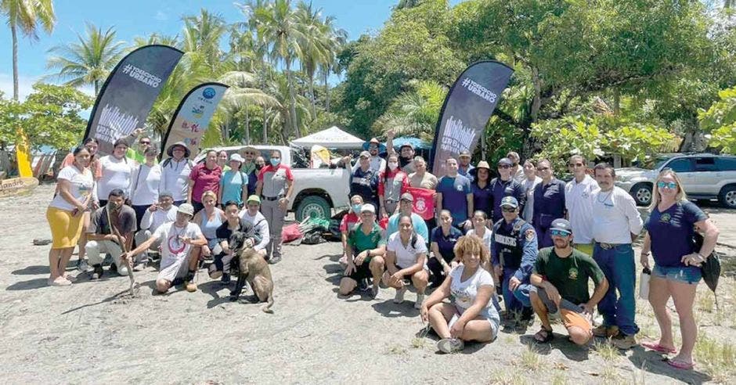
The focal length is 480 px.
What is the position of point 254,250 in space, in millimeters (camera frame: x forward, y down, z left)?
(5793, 690, 1356)

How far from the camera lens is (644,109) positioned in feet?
52.4

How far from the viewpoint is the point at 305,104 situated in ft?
135

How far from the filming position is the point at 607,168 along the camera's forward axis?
4523mm

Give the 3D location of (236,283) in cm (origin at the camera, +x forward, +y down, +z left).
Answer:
(574, 108, 156)

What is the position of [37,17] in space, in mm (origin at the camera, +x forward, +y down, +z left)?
(24656, -8930, 16881)

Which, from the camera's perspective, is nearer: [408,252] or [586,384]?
[586,384]

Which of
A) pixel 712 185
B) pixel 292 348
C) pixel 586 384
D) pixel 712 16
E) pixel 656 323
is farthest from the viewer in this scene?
pixel 712 185

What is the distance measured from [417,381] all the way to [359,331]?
3.82 ft

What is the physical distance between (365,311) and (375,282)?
45 centimetres

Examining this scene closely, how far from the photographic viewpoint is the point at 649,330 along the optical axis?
189 inches

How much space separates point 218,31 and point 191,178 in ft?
87.9

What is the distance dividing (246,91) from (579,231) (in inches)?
961

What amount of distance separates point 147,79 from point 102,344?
5.86 metres

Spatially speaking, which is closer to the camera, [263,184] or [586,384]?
[586,384]

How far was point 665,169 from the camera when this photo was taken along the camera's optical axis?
4219 mm

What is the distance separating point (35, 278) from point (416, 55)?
1164 centimetres

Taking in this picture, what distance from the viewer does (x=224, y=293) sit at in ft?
19.2

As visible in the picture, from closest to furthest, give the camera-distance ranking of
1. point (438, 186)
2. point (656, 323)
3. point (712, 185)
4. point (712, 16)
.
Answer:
point (656, 323) → point (438, 186) → point (712, 16) → point (712, 185)

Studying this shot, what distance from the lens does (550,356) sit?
4.14 meters

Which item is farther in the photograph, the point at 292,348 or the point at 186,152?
the point at 186,152

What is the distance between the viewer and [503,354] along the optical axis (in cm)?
420

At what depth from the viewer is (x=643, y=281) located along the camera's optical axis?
13.6 feet
